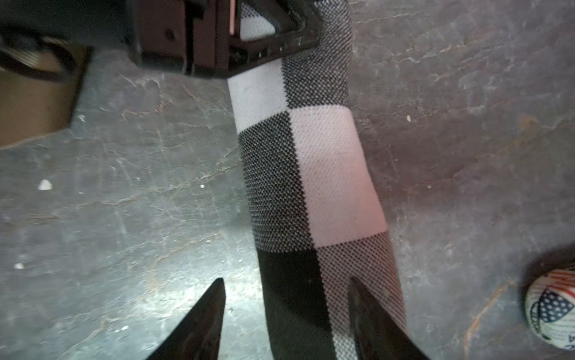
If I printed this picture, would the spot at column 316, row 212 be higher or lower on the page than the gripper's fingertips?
higher
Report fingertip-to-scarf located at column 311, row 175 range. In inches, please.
2.3
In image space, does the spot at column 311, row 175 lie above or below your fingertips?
above
